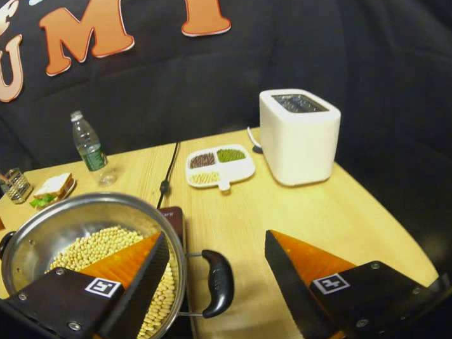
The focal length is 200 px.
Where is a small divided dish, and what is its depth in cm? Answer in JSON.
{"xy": [221, 164], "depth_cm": 47.6}
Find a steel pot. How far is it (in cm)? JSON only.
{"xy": [77, 216], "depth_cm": 25.6}
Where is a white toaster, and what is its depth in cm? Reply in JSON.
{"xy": [301, 119], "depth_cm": 29.1}
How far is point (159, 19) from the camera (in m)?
0.513
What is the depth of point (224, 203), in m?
0.374
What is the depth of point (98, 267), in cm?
8.3
